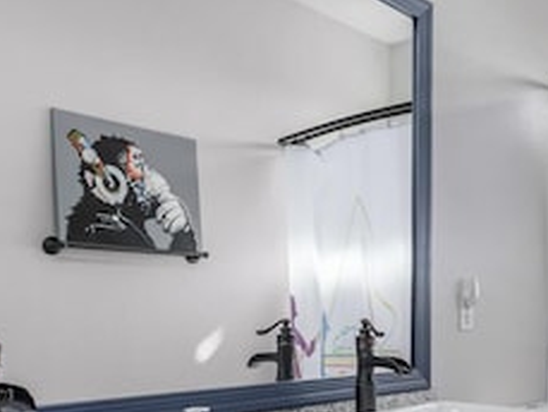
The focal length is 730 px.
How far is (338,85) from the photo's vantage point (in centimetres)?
178

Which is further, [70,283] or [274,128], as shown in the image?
[274,128]

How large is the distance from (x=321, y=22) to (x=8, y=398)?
3.59ft

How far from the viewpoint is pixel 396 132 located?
1891 millimetres

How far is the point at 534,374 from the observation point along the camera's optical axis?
7.84ft

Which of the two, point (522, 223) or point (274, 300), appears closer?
point (274, 300)

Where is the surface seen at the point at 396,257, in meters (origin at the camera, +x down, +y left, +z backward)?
(0.13, -0.32, -1.86)

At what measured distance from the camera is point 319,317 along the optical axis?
1633 millimetres

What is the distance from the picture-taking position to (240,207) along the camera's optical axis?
1516 mm

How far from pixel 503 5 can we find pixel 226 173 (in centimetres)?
130

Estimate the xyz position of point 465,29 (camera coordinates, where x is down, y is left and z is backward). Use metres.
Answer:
(-0.51, -0.57, -2.16)

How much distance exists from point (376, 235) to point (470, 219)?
1.48 feet

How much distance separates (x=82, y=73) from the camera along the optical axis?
1339 millimetres

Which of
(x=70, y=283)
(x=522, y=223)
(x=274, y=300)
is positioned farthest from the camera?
(x=522, y=223)

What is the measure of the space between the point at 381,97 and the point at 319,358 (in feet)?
2.25

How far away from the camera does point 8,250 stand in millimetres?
1214

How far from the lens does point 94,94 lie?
135 centimetres

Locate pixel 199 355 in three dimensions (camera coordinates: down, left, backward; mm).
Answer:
(284, 133, -1404)

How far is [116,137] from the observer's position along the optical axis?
1.35 metres

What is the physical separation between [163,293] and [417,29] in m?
1.03

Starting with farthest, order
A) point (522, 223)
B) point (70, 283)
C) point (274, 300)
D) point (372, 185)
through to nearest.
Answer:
point (522, 223)
point (372, 185)
point (274, 300)
point (70, 283)

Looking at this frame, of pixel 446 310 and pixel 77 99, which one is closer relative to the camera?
pixel 77 99

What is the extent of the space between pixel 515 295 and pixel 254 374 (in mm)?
1190
